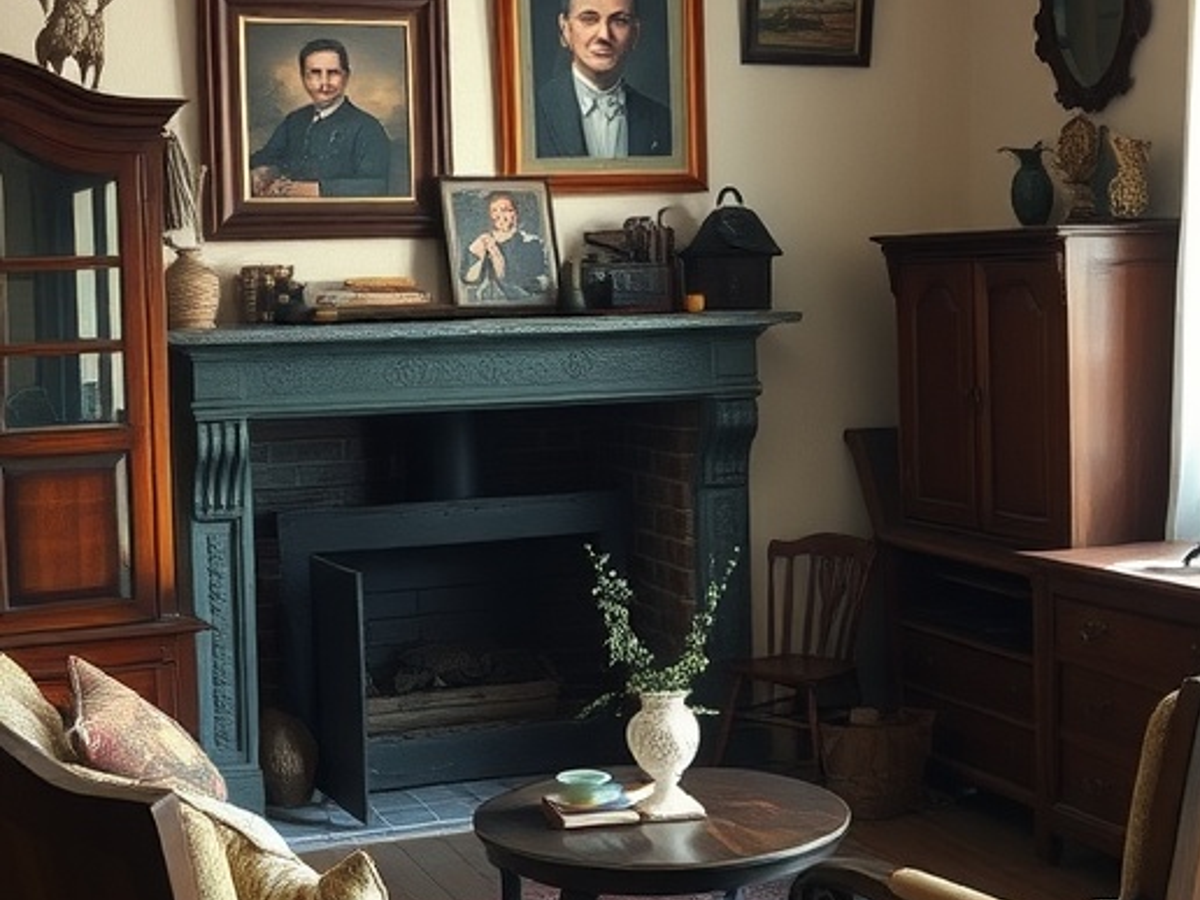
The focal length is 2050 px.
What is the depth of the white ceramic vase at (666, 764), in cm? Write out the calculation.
Endpoints: (660, 693), (667, 822)
Real size ≈ 26.0 cm
Apparent size = √((667 − 660)² + (822 − 693)²) = 129 px
Depth = focal length × real size / apparent size = 2050 × 26.0 / 129 = 413.2 cm
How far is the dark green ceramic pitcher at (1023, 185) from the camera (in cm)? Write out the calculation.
Endpoints: (1022, 146), (1039, 227)
Real size ≈ 24.2 cm
Apparent size = √((1039 − 1022)² + (227 − 146)²) = 83 px
Depth = focal length × real size / apparent size = 2050 × 24.2 / 83 = 597.7 cm
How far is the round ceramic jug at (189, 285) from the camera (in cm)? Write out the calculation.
Endpoints: (192, 249), (192, 331)
Real size ≈ 22.7 cm
Apparent size = 331 − 249 = 82 px
Depth = focal length × real size / apparent size = 2050 × 22.7 / 82 = 567.5 cm
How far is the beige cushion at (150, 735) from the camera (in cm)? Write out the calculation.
Endpoints: (70, 693), (227, 799)
Real size ≈ 27.3 cm
Apparent size = √((227 − 70)² + (799 − 693)²) = 189 px
Depth = focal length × real size / apparent size = 2050 × 27.3 / 189 = 296.1 cm
